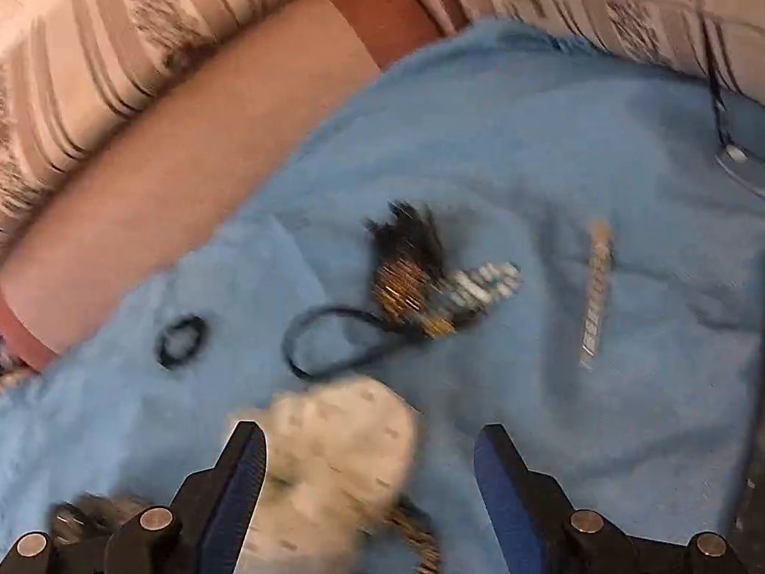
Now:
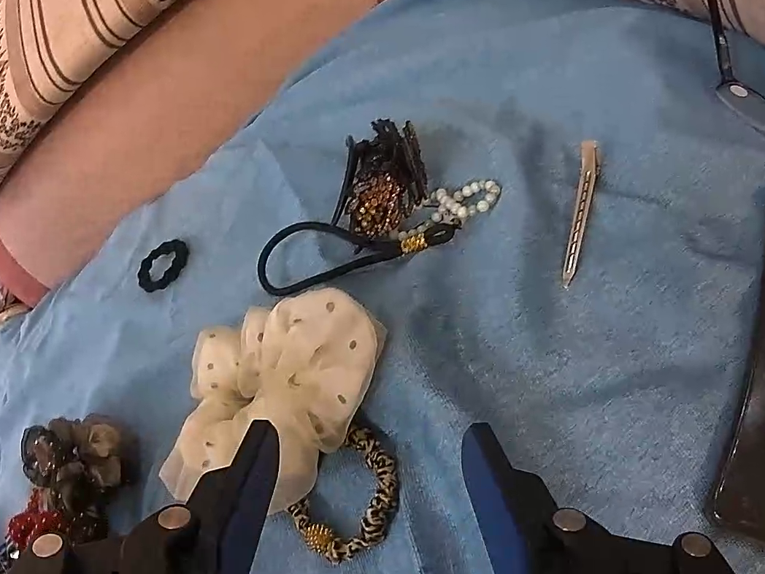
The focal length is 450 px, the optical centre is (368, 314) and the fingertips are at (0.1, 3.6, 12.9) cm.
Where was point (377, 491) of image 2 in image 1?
[420, 566]
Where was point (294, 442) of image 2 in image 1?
[334, 522]
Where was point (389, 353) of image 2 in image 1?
[425, 438]
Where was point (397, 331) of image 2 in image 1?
[432, 417]
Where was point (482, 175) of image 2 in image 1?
[498, 257]
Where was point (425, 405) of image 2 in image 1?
[462, 486]
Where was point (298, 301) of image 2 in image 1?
[333, 390]
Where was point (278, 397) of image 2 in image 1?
[317, 482]
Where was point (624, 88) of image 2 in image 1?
[630, 161]
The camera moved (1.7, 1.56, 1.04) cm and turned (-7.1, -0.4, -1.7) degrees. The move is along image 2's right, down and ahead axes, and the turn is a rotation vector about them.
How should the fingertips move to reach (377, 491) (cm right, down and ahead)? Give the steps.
Match in image 1: (420, 566)
Lens distortion: too large to triangulate
Depth ≈ 17.8 cm
Right of the camera ≈ 0.4 cm
Down from the camera ≈ 7.4 cm
Offset = (right, down, depth) - fingertips = (0.4, 7.4, 17.8) - (0.1, 3.6, 12.9) = (0.3, 3.8, 4.9) cm
Would closing now pinch that exact spot? no
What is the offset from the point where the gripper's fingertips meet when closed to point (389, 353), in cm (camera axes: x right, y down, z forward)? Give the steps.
Match in image 1: (425, 438)
Lens distortion: small
Corrected for the turn = (425, 438) rotated by (7.1, 0.4, 1.7) degrees = (424, 381)
Disparity in x = 424 - 389 = 35 px
Pixels from centre = 424 - 368 = 56 px
Depth = (focal length × move right - pixels from centre × move ahead) / disparity = (450 × 1.7 - 56 × 1.04) / 35 = (765 - 58.24) / 35 = 706.76 / 35 = 20.2 cm
Right of the camera = (x - centre x) × depth / focal length = (389 - 368) × 20.2 / 450 = 0.9 cm
Down from the camera = (y - centre y) × depth / focal length = (353 - 314) × 20.2 / 450 = 1.8 cm
Offset = (right, down, depth) - fingertips = (0.9, 1.8, 20.2) - (0.1, 3.6, 12.9) = (0.8, -1.8, 7.3) cm
Would closing now pinch that exact spot? no
